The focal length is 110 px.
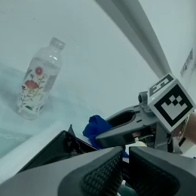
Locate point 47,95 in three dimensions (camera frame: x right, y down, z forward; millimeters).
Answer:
(-148, -7, 330)

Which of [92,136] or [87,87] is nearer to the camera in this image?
[92,136]

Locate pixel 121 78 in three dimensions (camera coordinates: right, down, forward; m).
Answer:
(0.225, -0.193, 1.067)

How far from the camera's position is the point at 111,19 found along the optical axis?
2.299 ft

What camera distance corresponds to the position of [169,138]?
16.6 cm

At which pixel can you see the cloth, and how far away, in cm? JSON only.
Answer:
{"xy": [96, 125], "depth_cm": 22.7}

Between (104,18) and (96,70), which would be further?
(96,70)

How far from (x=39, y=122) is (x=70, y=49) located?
498mm

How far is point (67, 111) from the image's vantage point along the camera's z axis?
19.40 inches

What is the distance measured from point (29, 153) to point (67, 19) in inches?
26.25

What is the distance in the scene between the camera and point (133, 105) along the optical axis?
1462mm

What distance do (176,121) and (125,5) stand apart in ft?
2.862

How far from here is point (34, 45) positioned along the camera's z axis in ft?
1.819

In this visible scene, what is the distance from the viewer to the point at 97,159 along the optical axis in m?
0.081

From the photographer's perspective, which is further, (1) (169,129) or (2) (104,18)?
(2) (104,18)

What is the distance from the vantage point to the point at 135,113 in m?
0.229

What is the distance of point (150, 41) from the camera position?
98.4 centimetres

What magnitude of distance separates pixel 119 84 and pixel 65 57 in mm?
597
